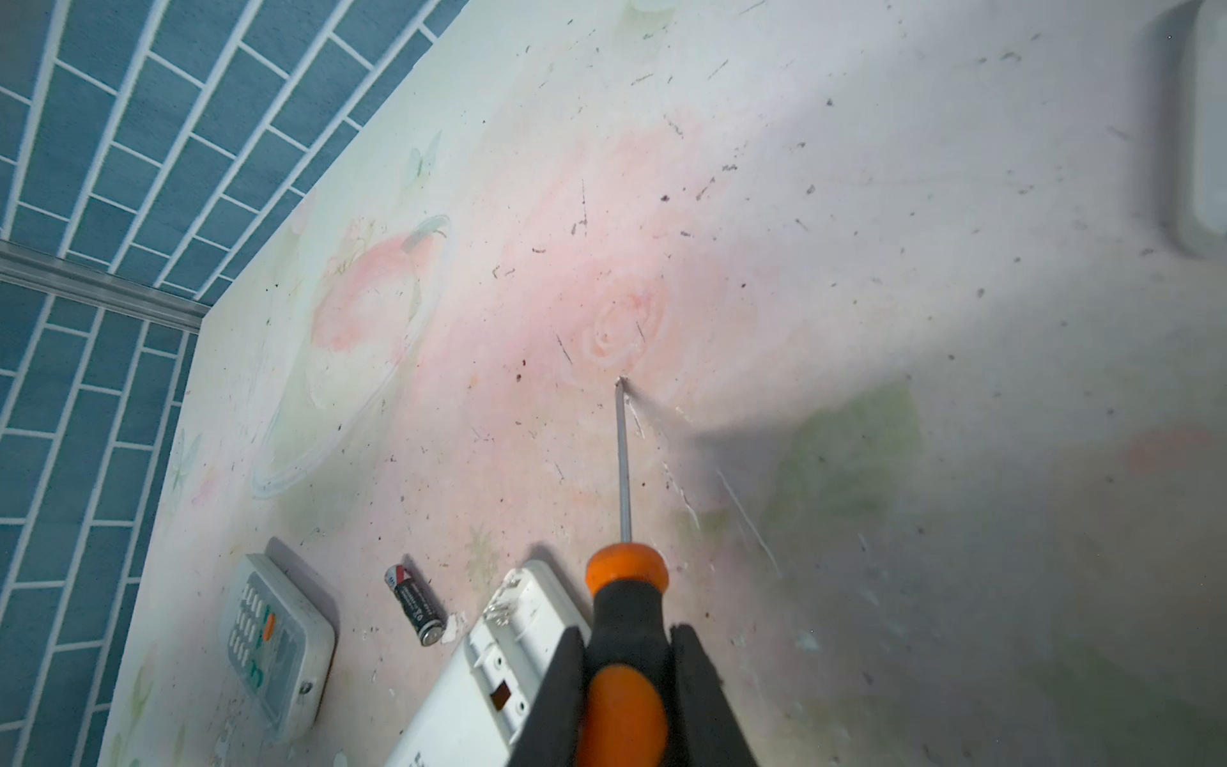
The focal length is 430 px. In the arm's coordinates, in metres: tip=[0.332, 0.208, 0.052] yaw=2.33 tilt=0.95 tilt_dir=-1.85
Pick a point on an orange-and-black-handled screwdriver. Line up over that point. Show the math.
Orange-and-black-handled screwdriver: at (627, 571)
Where the gripper would land: (704, 622)
Offset right in the picture: about 0.003 m
Offset up in the picture: about 0.015 m
Picture right, in the arm's axes = (cos(yaw), sin(yaw)) = (cos(2.33), sin(2.33)) = (-0.688, 0.725)
Picture up, in the arm's axes = (-sin(yaw), cos(yaw)) = (-0.725, -0.688)
Move = offset right * picture right + offset up * picture up = 0.003 * (-0.688, 0.725) + 0.015 * (-0.725, -0.688) = (-0.013, -0.008) m
Target = tip + move = (0.332, 0.208) + (-0.013, -0.008) = (0.319, 0.200) m
Distance to move = sqrt((-0.013)^2 + (-0.008)^2) = 0.015 m
Lined up to begin with (within 0.02 m)? 0.015 < 0.02, so yes
